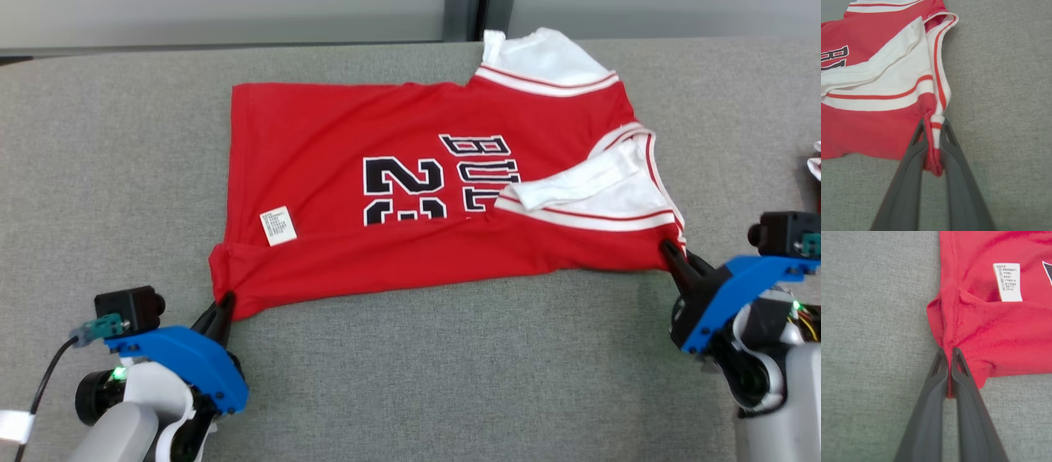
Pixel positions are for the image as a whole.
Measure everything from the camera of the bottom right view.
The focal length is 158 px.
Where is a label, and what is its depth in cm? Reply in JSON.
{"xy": [1007, 281], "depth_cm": 13.9}
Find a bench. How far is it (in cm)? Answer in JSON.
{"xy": [829, 343], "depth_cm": 9.8}
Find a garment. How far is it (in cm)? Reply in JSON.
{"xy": [1038, 334], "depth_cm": 14.4}
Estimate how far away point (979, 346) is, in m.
0.125
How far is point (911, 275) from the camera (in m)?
0.136
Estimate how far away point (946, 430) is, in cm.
9.9
